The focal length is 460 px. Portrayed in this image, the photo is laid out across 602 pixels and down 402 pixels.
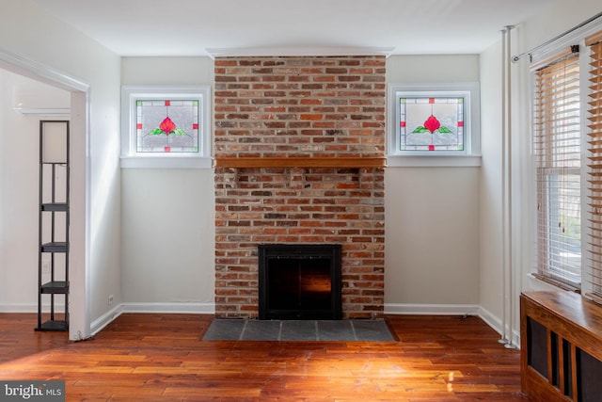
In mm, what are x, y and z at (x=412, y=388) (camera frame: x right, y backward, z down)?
(718, -2939, 1205)

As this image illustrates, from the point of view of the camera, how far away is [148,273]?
466cm

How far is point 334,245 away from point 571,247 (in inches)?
77.8

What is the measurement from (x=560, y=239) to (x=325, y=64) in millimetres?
2471

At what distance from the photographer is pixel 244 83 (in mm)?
4324

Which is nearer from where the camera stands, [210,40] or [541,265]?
[541,265]

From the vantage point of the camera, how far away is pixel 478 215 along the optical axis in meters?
4.55

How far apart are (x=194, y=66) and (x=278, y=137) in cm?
119

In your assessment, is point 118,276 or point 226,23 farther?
point 118,276

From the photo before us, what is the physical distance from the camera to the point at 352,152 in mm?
4312

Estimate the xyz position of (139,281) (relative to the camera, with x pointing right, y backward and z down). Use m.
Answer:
(-1.65, -4.66, 0.83)

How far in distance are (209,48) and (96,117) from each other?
47.0 inches

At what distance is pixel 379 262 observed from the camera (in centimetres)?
436

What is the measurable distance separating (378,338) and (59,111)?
370 cm

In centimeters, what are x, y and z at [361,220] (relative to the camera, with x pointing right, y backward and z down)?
(58, -436, 19)

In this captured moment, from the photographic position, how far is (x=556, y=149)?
322cm

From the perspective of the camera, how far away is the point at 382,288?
4.36m

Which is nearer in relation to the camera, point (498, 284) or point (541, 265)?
point (541, 265)

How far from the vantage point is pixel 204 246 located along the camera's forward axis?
15.3 feet

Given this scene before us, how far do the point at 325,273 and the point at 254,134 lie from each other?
149 centimetres

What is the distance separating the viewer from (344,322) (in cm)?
427
